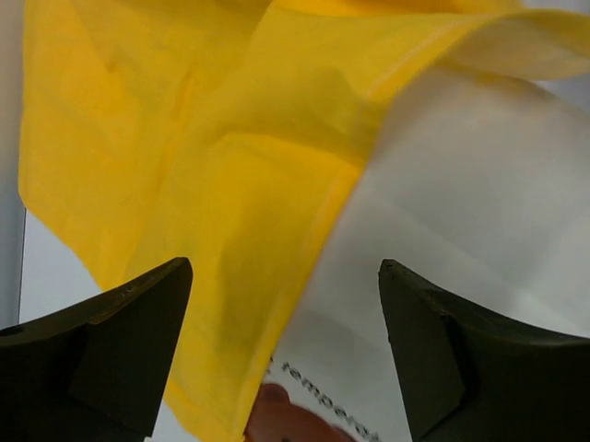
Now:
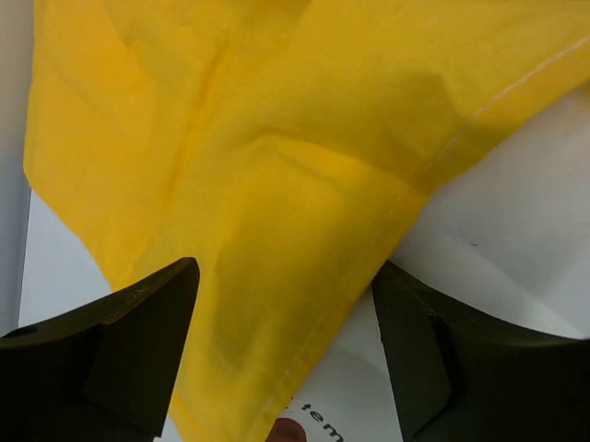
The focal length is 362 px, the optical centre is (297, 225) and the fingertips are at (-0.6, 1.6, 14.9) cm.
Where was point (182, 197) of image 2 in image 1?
[166, 199]
